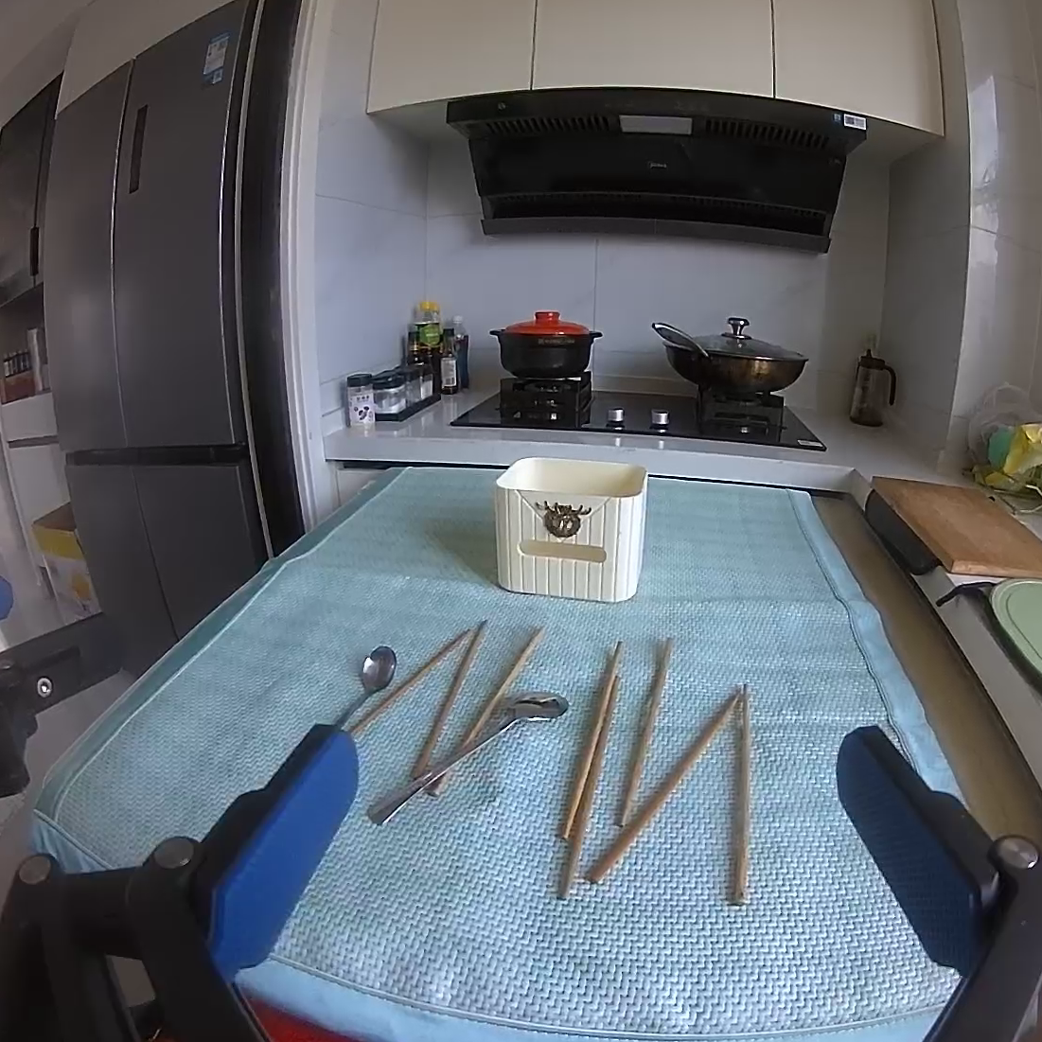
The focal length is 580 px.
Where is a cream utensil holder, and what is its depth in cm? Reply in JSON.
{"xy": [569, 521], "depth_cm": 62.2}
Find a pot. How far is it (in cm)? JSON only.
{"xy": [732, 363], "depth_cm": 110.9}
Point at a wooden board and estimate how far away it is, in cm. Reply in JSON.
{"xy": [969, 530], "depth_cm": 67.5}
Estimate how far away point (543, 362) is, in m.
1.224
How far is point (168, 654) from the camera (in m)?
0.516
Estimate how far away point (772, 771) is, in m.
0.426
